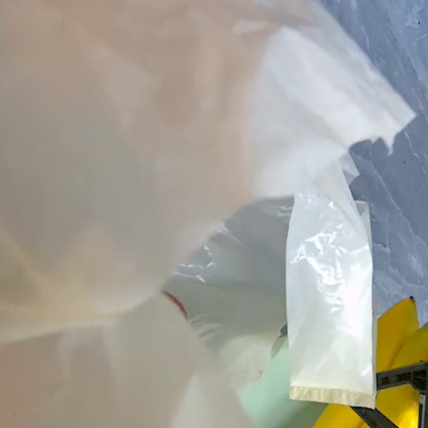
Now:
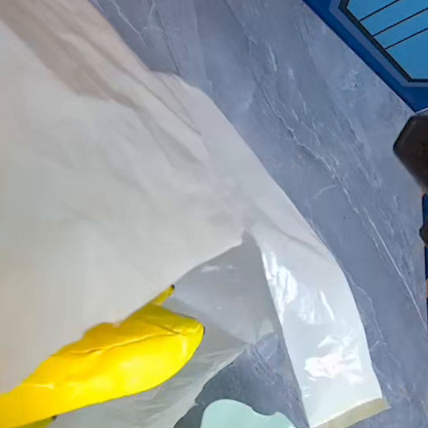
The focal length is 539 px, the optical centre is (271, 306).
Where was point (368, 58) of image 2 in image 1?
out of view
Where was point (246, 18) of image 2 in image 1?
out of view
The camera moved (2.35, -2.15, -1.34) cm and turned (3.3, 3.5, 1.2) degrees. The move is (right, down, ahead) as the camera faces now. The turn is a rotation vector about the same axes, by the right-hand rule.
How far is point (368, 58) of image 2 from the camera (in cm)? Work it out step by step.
In image 1: out of view, so can't triangulate
Depth by eye ≈ 77.9 cm
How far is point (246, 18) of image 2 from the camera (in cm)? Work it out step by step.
In image 1: out of view, so can't triangulate
Depth by eye ≈ 54.4 cm
